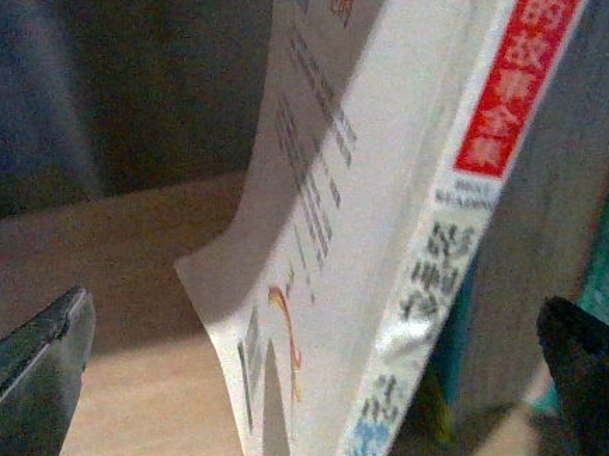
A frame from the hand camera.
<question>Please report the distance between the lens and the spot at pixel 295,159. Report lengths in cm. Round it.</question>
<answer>about 14 centimetres</answer>
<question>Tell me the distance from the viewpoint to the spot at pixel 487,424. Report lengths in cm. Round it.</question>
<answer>about 20 centimetres</answer>
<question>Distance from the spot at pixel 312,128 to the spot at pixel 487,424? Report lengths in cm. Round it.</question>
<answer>about 13 centimetres</answer>
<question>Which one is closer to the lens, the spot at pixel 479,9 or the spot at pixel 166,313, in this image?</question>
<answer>the spot at pixel 479,9</answer>
